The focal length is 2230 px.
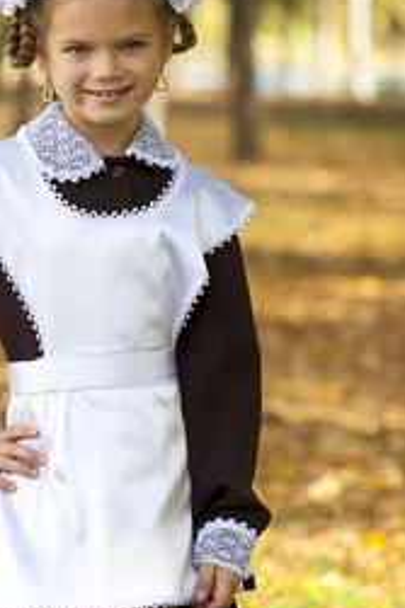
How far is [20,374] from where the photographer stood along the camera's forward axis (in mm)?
3985

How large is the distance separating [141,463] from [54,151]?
59 cm

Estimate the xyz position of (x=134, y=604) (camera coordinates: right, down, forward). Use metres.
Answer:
(-0.12, 0.52, 3.86)

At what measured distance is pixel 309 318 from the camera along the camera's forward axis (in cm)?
1623

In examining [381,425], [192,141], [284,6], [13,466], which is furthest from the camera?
[284,6]

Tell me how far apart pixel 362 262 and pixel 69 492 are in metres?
16.5

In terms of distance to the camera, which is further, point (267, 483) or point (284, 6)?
point (284, 6)

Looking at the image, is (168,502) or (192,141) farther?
(192,141)

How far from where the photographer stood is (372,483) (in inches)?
402

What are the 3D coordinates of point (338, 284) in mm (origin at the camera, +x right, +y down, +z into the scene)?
(1118, -159, 18477)

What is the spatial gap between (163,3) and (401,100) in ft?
173

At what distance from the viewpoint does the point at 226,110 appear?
5016 cm

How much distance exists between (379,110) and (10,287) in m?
45.8

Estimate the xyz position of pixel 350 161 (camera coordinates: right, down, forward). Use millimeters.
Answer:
(2277, -2204, 34628)

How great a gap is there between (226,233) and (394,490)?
20.2 ft

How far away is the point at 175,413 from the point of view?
13.0 ft

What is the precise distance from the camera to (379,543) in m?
8.81

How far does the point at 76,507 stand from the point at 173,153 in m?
0.70

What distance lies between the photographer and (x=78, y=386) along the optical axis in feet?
12.8

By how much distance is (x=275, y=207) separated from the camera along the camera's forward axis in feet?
83.2

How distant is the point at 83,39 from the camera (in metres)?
3.93

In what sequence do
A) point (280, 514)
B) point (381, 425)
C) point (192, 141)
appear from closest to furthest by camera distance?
point (280, 514)
point (381, 425)
point (192, 141)

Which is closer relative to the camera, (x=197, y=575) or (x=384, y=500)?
(x=197, y=575)
